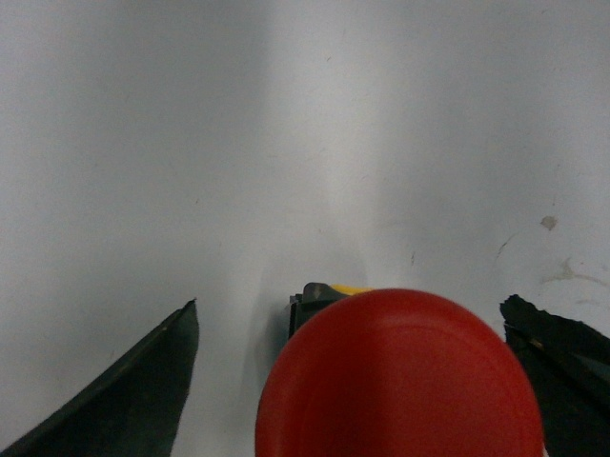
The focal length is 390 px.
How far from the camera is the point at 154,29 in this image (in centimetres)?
12.5

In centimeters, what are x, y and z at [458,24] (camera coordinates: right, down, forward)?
(5.3, -7.8, 14.1)

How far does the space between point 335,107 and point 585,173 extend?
9.1 cm

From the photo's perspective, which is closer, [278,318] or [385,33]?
[278,318]

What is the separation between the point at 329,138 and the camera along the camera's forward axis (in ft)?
0.411

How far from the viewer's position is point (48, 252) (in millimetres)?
110

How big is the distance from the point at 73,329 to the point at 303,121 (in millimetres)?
91

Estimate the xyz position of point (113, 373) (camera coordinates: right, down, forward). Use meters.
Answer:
(-0.037, 0.025, 0.071)

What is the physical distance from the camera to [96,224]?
0.113 m

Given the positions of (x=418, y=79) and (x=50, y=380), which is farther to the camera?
(x=418, y=79)

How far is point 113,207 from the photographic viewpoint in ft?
0.376

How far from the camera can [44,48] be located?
120 mm

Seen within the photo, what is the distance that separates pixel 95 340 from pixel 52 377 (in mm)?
14

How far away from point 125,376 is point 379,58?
12.2 centimetres

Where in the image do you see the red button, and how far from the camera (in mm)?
(400, 377), 59 mm

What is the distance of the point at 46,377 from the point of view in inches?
4.10

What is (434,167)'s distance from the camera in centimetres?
12.9
